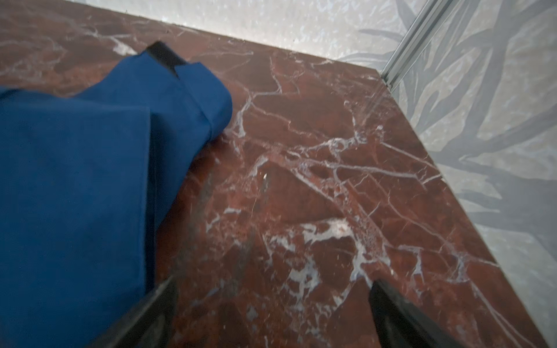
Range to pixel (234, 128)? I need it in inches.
9.0 inches
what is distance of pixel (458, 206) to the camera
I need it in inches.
9.4 inches
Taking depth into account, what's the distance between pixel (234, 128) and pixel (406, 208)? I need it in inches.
8.4 inches
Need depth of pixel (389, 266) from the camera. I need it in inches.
7.0 inches
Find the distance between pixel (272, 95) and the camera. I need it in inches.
11.0 inches
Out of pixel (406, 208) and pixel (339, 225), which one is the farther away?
pixel (406, 208)
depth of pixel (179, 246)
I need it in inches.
5.9 inches
